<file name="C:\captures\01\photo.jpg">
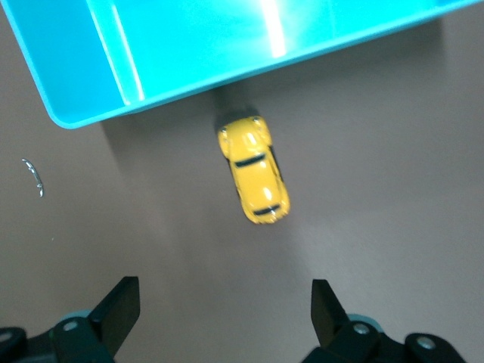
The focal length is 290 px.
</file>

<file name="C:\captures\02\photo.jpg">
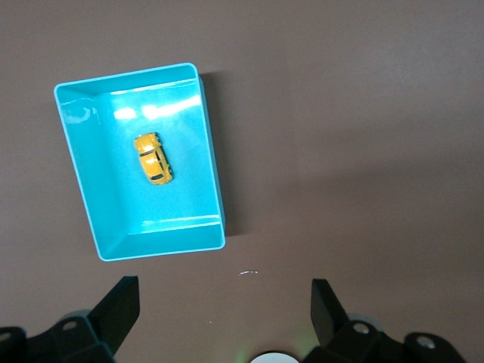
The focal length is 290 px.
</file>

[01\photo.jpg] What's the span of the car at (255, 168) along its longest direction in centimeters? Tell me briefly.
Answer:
I'd put the car at (255, 168) at 10 cm.
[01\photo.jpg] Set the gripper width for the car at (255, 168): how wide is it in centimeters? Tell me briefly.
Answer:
I'd estimate 4 cm.
